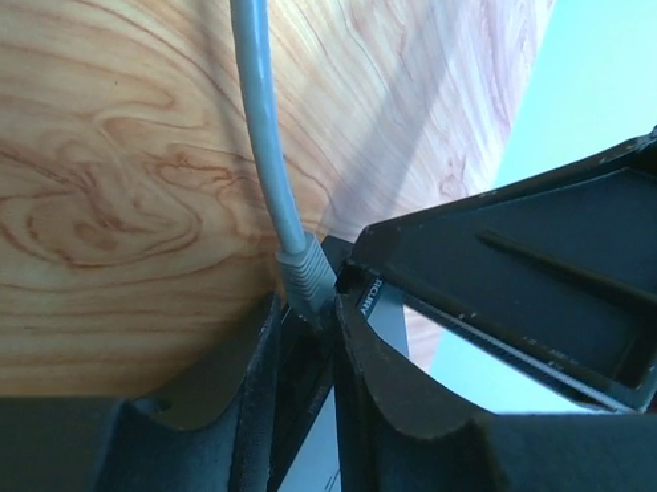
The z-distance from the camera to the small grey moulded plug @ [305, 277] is 13.7 cm.
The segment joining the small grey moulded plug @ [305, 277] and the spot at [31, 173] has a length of 7.7 cm.
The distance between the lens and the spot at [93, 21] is 7.3 cm.
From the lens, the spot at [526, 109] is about 50.4 cm away.
